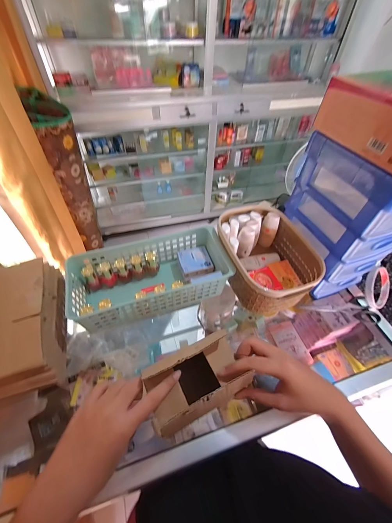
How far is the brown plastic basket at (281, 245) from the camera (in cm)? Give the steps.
Edge pixels: (223, 212), (299, 302)
True size ≈ 25.3 cm
Size in pixels = √((299 − 223)² + (302 − 212)²) = 118 px
Focal length ≈ 230 px
Depth = focal length × true size / size in pixels = 230 × 25.3 / 118 = 49.3 cm
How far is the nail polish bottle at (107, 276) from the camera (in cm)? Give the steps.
Edge pixels: (100, 263), (112, 287)
True size ≈ 5.7 cm
Size in pixels = √((112 − 100)² + (287 − 263)²) = 27 px
Depth = focal length × true size / size in pixels = 230 × 5.7 / 27 = 48.6 cm
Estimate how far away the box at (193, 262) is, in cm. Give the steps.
Edge pixels: (180, 266), (210, 257)
True size ≈ 7.0 cm
Size in pixels = √((210 − 180)² + (266 − 257)²) = 31 px
Depth = focal length × true size / size in pixels = 230 × 7.0 / 31 = 51.9 cm
